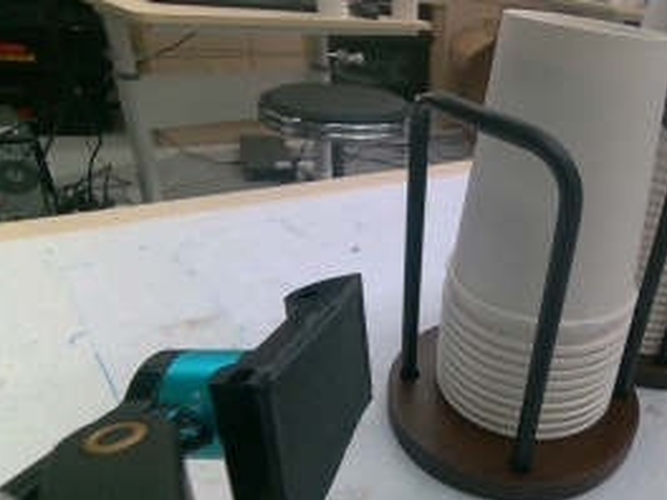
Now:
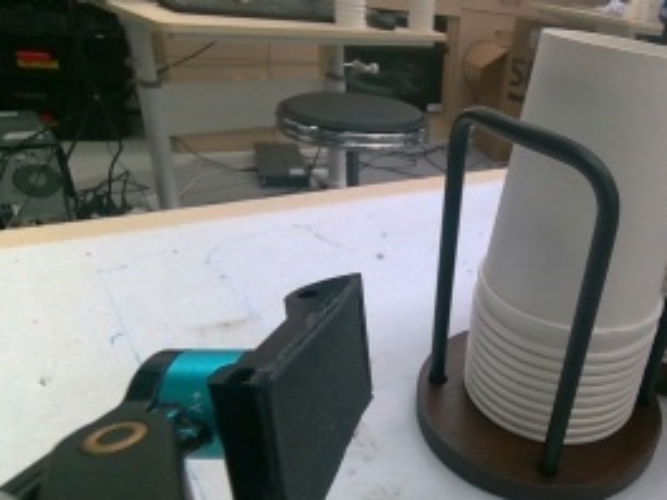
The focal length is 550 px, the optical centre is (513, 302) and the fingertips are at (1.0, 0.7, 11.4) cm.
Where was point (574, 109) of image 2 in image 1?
[539, 93]
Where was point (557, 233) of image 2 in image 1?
[522, 223]
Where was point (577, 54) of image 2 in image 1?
[539, 34]
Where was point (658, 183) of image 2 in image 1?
[628, 169]
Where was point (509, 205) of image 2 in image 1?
[474, 195]
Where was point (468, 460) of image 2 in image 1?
[439, 458]
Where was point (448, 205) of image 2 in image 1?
[411, 195]
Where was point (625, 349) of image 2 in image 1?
[599, 341]
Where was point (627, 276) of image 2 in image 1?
[598, 266]
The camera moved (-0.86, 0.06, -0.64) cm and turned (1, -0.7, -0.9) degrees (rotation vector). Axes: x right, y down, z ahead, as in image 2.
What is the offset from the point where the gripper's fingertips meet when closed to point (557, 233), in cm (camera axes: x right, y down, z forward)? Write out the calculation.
In image 1: (522, 223)
Lens distortion: small
With the camera's turn undone = (522, 223) rotated by (-1, 0.7, 0.9) degrees = (530, 233)
Shift in x = 530 - 557 = -27 px
Pixels from centre = 530 - 513 = 17 px
Depth = (focal length * move right - pixels from centre * move ahead) / shift = (550 * (-0.86) - 17 * (-0.64)) / (-27) = (-473 - (-10.88)) / (-27) = -462.12 / (-27) = 17.1 cm
Right of the camera = (x - centre x) * depth / focal length = (557 - 513) * 17.1 / 550 = 1.4 cm
Down from the camera = (y - centre y) * depth / focal length = (233 - 302) * 17.1 / 550 = -2.1 cm
Offset = (right, down, depth) - fingertips = (1.4, -2.1, 17.1) - (1.0, 0.7, 11.4) = (0.4, -2.8, 5.7) cm
Between the fingers? no
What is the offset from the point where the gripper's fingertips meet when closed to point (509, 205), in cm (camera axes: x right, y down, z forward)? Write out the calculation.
In image 1: (474, 195)
Lens distortion: small
With the camera's turn undone = (474, 195) rotated by (-1, 0.7, 0.9) degrees = (482, 204)
Shift in x = 482 - 509 = -27 px
Pixels from centre = 482 - 513 = -31 px
Depth = (focal length * move right - pixels from centre * move ahead) / shift = (550 * (-0.86) - (-31) * (-0.64)) / (-27) = (-473 - 19.84) / (-27) = -492.84 / (-27) = 18.3 cm
Right of the camera = (x - centre x) * depth / focal length = (509 - 513) * 18.3 / 550 = -0.1 cm
Down from the camera = (y - centre y) * depth / focal length = (205 - 302) * 18.3 / 550 = -3.2 cm
Offset = (right, down, depth) - fingertips = (-0.1, -3.2, 18.3) - (1.0, 0.7, 11.4) = (-1.1, -3.9, 6.9) cm
Between the fingers? no
